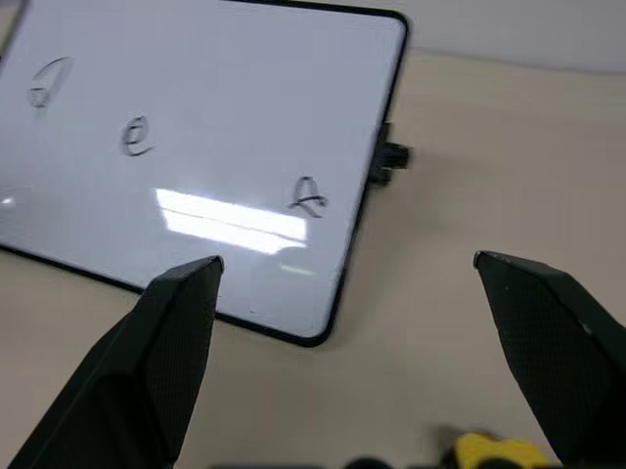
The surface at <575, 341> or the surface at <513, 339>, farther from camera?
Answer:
the surface at <513, 339>
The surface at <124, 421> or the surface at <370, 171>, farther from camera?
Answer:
the surface at <370, 171>
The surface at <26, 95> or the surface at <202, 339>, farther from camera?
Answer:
the surface at <26, 95>
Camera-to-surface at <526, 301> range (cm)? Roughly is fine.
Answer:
approx. 8cm
